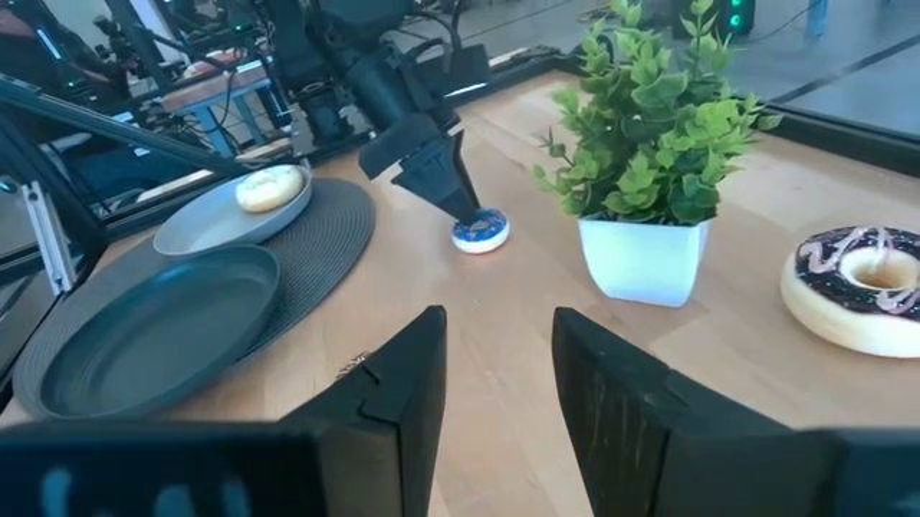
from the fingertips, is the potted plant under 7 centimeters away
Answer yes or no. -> no
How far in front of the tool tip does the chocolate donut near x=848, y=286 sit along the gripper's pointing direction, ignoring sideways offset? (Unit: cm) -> 11.6 centimeters
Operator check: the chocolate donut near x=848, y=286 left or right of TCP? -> right
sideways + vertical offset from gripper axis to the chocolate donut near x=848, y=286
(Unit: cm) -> right: 18.3 centimeters, down: 3.9 centimeters
